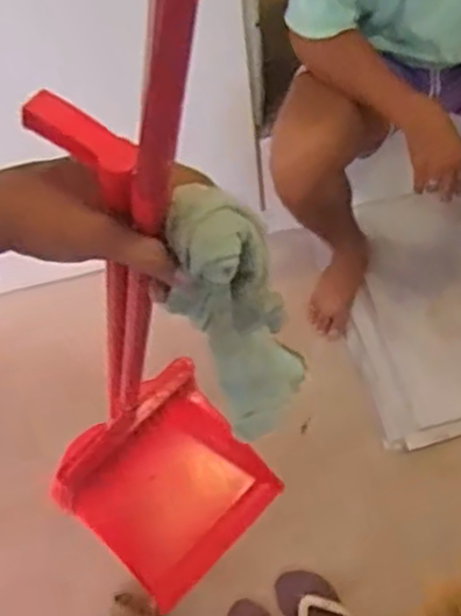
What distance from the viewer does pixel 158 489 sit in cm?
106.9

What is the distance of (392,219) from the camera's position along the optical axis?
6.036 ft

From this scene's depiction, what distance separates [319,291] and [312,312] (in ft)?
0.186

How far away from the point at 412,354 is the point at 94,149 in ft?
4.527

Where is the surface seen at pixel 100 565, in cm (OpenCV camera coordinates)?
(-24.0, 47.7, 140.8)

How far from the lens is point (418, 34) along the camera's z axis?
57.88 inches

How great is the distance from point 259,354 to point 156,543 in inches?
23.63

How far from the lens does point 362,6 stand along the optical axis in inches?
56.13

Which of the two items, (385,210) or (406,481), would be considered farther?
(385,210)

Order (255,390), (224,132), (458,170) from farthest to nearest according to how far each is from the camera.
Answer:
(224,132) > (458,170) > (255,390)

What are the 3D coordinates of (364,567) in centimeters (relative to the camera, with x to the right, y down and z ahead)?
(27.4, 52.9, 150.9)

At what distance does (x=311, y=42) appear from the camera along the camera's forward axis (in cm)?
150.5

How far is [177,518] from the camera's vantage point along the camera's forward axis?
3.509 feet

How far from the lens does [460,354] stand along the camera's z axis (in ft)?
5.571

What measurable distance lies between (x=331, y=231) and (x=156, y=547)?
37.71 inches

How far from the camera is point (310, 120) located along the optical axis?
1467mm

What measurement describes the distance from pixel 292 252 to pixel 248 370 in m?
1.232

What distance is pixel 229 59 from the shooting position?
4.599ft

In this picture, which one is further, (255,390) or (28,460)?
(28,460)

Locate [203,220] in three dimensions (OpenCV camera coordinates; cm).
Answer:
(-1.4, -4.7, 44.2)

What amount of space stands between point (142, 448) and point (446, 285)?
3.193ft

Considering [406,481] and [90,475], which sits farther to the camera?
[406,481]

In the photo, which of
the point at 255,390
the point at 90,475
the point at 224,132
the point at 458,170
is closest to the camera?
the point at 255,390
